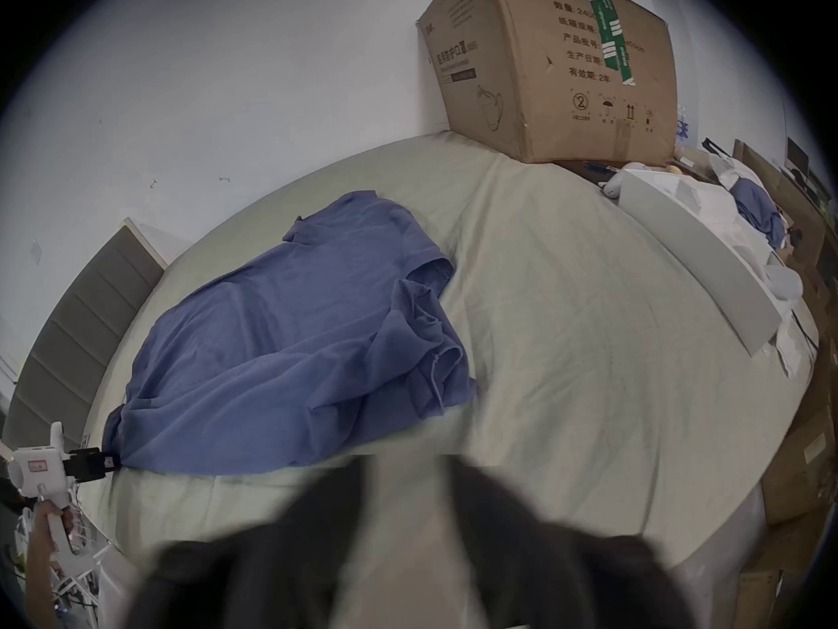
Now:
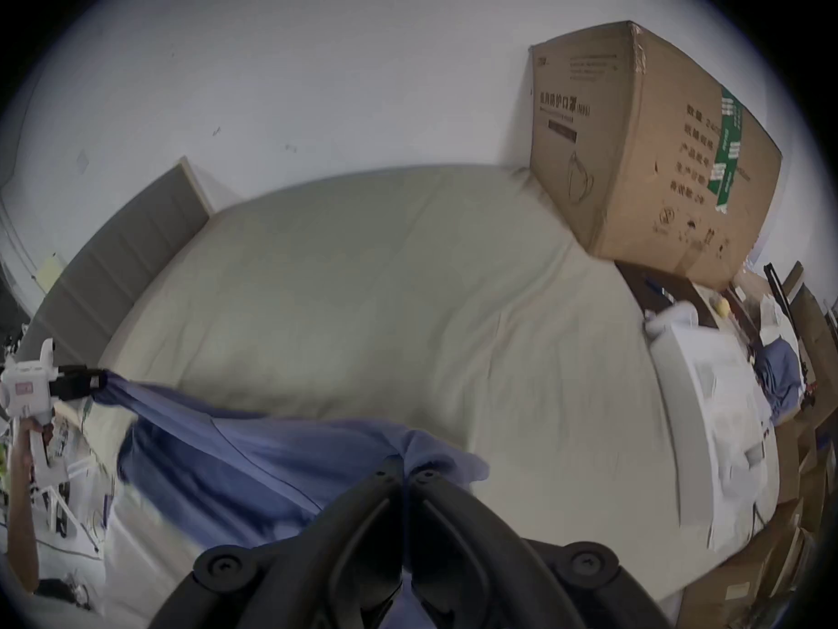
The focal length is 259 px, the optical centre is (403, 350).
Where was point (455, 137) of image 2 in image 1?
[373, 122]
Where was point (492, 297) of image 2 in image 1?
[436, 205]
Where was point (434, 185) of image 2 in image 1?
[362, 163]
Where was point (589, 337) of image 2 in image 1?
[551, 206]
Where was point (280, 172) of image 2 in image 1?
[219, 206]
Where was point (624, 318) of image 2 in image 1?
[579, 188]
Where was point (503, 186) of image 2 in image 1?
[428, 144]
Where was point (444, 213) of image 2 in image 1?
[375, 175]
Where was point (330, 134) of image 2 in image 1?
[256, 156]
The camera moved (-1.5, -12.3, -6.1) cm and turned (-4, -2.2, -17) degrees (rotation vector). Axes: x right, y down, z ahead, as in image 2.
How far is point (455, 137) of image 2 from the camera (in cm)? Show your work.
In image 1: (373, 122)
Lens distortion: too large to triangulate
Estimated depth ≈ 72.5 cm
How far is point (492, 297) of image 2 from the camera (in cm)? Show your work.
In image 1: (436, 205)
Lens distortion: too large to triangulate
Estimated depth ≈ 37.5 cm
